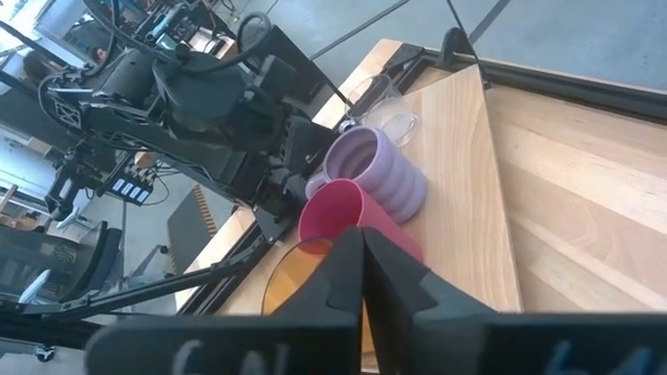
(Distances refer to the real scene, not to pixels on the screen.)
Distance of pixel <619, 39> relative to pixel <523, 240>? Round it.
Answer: 148 cm
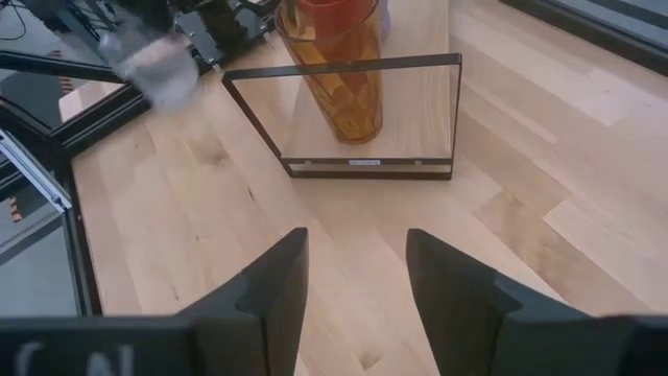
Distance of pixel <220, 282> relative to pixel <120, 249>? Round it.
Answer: 17 cm
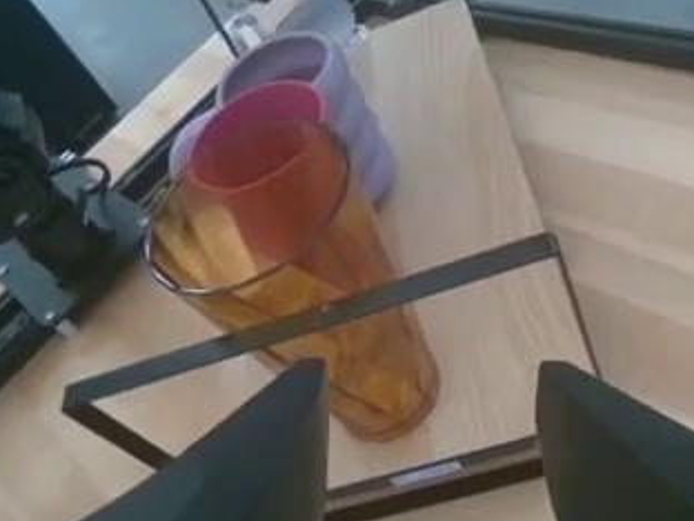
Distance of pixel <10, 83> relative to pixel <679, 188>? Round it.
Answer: 240 cm
